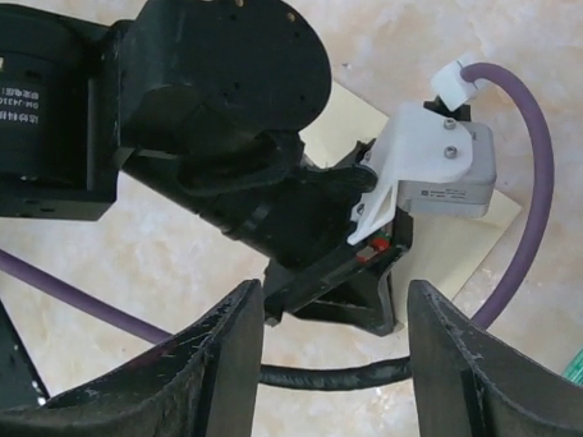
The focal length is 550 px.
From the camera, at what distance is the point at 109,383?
0.275ft

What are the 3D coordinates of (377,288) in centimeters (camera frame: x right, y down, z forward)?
(5.1, 4.1, 32.1)

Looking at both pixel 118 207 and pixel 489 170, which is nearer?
pixel 489 170

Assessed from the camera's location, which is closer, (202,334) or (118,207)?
(202,334)

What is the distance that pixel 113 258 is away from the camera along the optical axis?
51.6 cm

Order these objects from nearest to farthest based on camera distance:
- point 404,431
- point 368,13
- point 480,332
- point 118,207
point 480,332
point 404,431
point 368,13
point 118,207

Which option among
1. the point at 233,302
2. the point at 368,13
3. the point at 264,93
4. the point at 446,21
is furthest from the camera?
the point at 368,13

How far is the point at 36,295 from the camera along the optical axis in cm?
55.8

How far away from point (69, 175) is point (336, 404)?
0.248m

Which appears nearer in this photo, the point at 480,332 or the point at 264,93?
the point at 480,332

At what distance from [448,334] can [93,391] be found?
0.060 meters

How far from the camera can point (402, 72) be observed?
0.403m

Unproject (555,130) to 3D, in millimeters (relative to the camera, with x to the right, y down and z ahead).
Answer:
(172, -57, 342)

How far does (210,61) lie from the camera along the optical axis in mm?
192

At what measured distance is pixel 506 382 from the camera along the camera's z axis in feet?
0.258

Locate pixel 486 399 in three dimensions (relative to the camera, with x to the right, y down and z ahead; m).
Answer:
(0.027, 0.025, 0.073)

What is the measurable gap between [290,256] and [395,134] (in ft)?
0.280

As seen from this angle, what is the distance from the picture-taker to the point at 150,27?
193 millimetres

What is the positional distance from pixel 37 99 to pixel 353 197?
0.466ft

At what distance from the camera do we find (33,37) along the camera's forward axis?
22.9 centimetres

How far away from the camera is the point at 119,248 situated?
0.514 meters

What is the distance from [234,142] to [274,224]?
70mm

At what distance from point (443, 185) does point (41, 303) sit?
0.448 m
